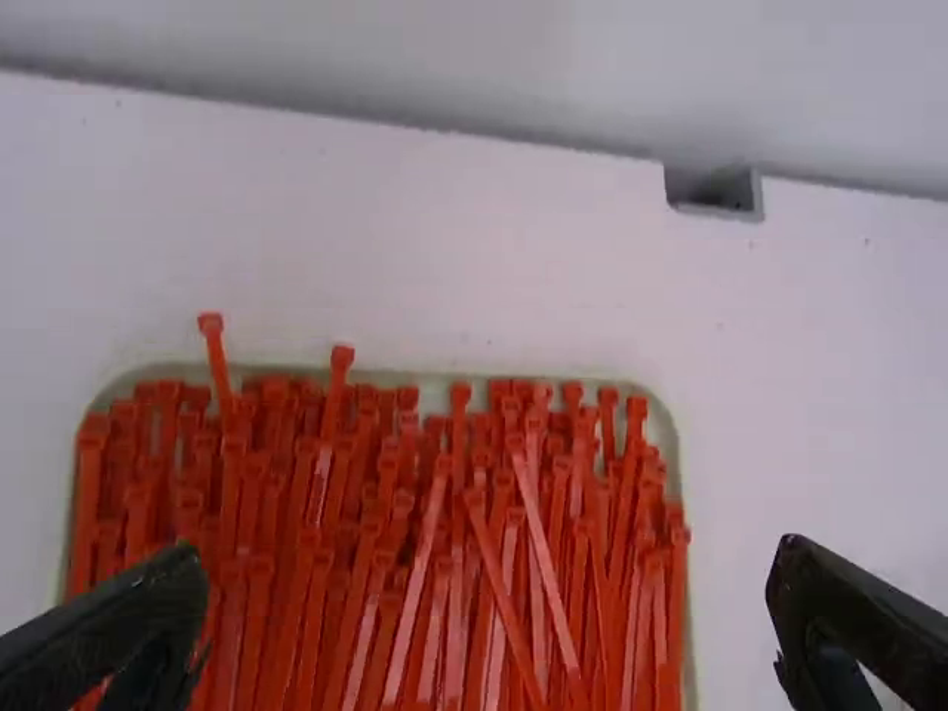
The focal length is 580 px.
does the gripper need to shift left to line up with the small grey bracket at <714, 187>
no
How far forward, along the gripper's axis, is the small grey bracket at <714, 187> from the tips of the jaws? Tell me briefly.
317 millimeters forward.
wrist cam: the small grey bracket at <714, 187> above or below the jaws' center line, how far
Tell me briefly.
I'd say 9 millimeters up.
